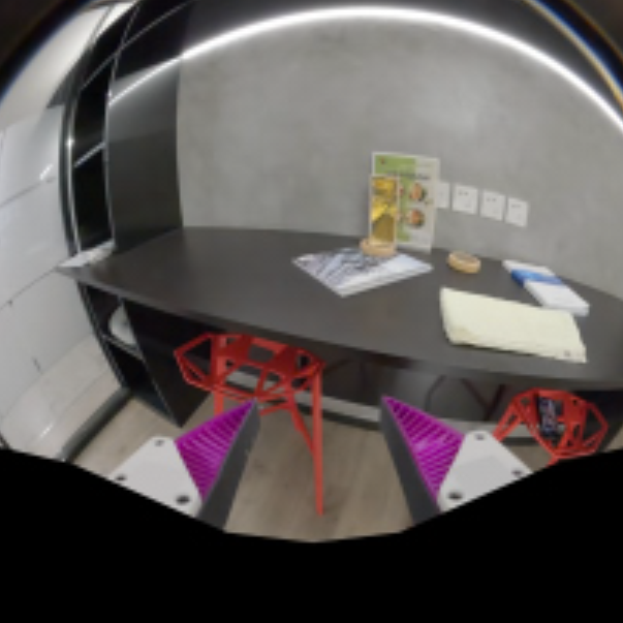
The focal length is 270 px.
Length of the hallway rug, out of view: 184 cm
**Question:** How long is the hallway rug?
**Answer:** 184 cm

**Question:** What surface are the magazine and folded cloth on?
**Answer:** They are on a long dark desk against a grey wall.

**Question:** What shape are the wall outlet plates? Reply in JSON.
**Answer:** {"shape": "square"}

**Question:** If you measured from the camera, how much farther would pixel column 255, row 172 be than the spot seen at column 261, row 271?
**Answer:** Approximately 10.3 inches.

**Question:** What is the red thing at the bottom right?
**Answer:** A red stool

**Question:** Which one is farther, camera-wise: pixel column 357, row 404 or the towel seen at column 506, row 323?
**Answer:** Pixel column 357, row 404.

